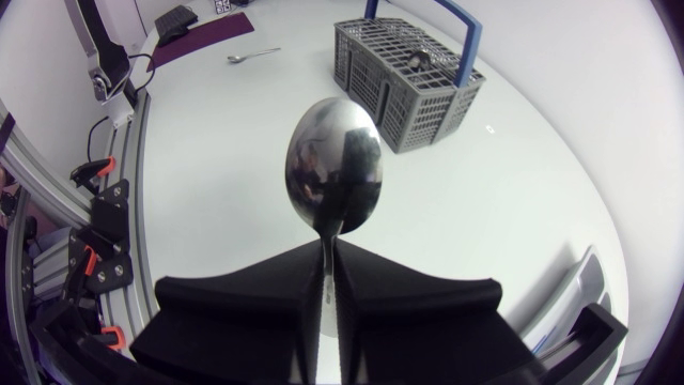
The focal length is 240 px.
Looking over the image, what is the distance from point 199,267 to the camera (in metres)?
0.251

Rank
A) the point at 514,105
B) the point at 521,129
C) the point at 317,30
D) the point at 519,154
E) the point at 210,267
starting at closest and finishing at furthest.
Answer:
the point at 210,267, the point at 519,154, the point at 521,129, the point at 514,105, the point at 317,30

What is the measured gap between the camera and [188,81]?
453 mm

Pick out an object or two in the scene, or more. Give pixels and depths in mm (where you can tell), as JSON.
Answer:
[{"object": "dark purple mat", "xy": [203, 30], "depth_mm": 623}, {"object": "metal spoon", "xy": [333, 175]}]

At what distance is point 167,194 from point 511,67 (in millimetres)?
847

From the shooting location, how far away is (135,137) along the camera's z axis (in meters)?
0.325

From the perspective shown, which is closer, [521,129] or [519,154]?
[519,154]

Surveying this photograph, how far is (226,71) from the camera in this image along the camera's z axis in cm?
46.8

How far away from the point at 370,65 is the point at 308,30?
0.385m

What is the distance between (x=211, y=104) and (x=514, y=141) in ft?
1.966

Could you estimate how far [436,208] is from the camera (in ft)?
0.997

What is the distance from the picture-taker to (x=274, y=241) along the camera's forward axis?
0.904ft

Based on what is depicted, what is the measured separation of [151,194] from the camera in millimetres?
301

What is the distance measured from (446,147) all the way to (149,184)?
0.485 meters

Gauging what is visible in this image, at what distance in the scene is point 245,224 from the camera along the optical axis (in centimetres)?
28.6

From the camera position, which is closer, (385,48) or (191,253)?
(191,253)

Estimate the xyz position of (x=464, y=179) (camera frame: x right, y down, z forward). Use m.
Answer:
(0.200, -0.002, 0.330)

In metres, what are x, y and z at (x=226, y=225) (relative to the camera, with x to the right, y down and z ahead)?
(-0.134, 0.057, 0.283)
